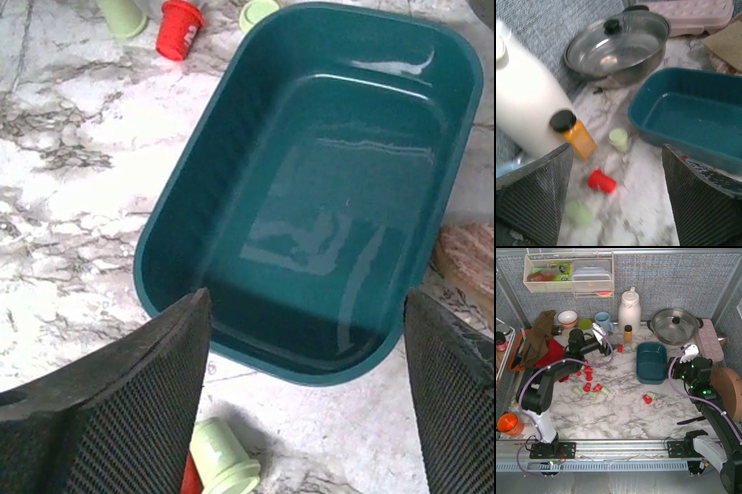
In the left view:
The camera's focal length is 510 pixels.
Distance between the dark teal storage basket at 325,178 and the green capsule at 224,463 please
Measure in cm. Return JSON.
=> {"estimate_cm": 20.2}
the depth at the dark teal storage basket at 325,178, in cm? Return JSON.
=> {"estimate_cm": 37.0}
the spot at pixel 54,283 or the green capsule at 224,463 nearer to camera
Return JSON.
=> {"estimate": "green capsule at 224,463"}
Give the depth of the spot at pixel 119,453 relative to the camera. Measure in cm. Return JSON.
=> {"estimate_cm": 8.2}
In terms of distance to the camera, which is greater: the spot at pixel 55,198 or the spot at pixel 276,235? Return JSON.
=> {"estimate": "spot at pixel 55,198"}
What's the depth of the spot at pixel 119,478 in this frame, in cm? Return JSON.
=> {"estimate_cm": 8.2}
Is the spot at pixel 113,285 more remote from the camera than the spot at pixel 148,244? Return JSON.
=> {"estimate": true}
